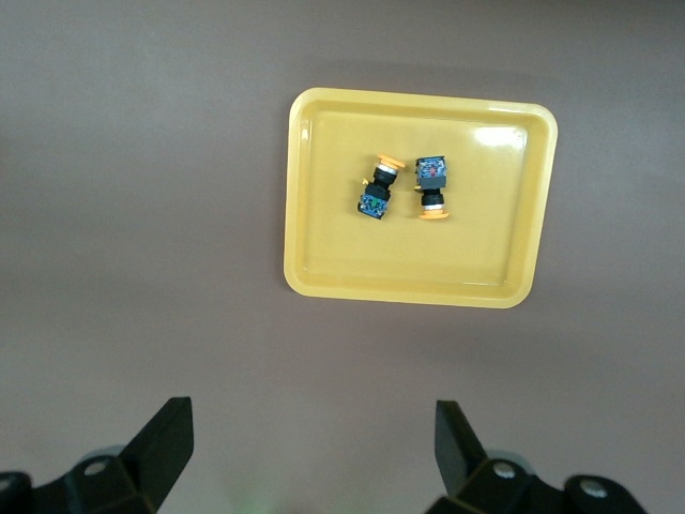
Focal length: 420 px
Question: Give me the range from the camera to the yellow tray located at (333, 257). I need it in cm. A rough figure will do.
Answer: 57 cm.

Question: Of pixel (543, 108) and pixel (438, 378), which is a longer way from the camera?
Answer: Pixel (438, 378).

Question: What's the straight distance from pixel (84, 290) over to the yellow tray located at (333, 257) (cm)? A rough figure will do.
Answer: 36 cm.

